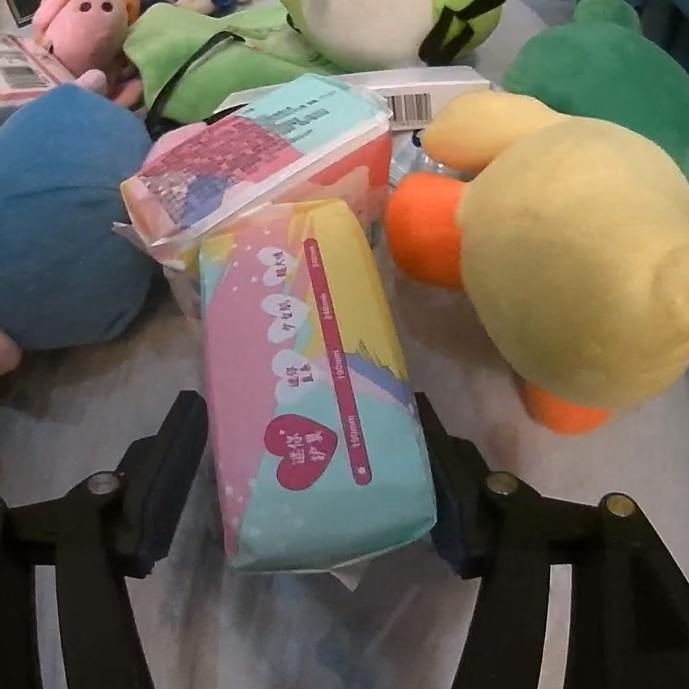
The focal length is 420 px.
If y grows downward from the top of the photo, does the pastel pink-and-teal soft pack have a smaller y than the green plush located at (618, 95)? Return JSON. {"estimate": "no"}
Would it be wrong to deny that the green plush located at (618, 95) is to the right of the pastel pink-and-teal soft pack, from the camera's perspective? Return JSON. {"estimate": "yes"}
Which would a vertical shutter slit moving right-to-left across the frame expose first, the pastel pink-and-teal soft pack or the yellow duck plush located at (572, 247)? Return JSON. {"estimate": "the yellow duck plush"}
When a scanner sweeps this picture from top to bottom, does it reach the yellow duck plush located at (572, 247) later than the pastel pink-and-teal soft pack? Return JSON. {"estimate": "no"}
If you index the photo as a matrix with rows counted from the top, does the yellow duck plush located at (572, 247) sit in a later row than the green plush located at (618, 95)? Return JSON. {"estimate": "yes"}
